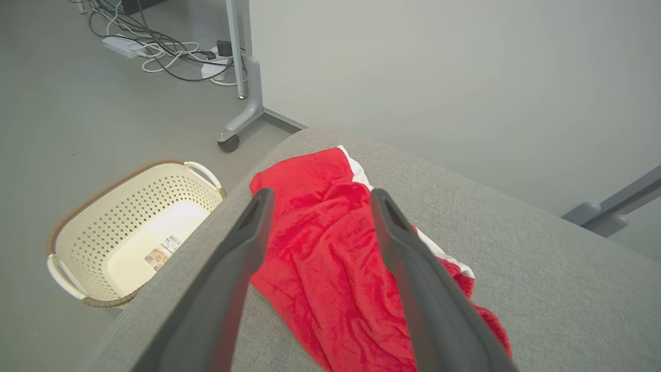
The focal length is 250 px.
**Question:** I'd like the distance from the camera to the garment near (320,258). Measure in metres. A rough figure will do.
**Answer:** About 0.23 m from the camera.

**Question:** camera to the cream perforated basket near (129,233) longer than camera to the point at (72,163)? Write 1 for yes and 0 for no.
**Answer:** 0

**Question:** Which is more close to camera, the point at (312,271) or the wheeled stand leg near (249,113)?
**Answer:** the point at (312,271)

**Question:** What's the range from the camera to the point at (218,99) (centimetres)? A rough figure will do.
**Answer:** Its depth is about 103 cm.

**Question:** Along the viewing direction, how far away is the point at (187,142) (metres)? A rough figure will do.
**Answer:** Estimated at 0.87 m.

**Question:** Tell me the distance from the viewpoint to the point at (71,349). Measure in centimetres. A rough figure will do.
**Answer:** Around 48 cm.

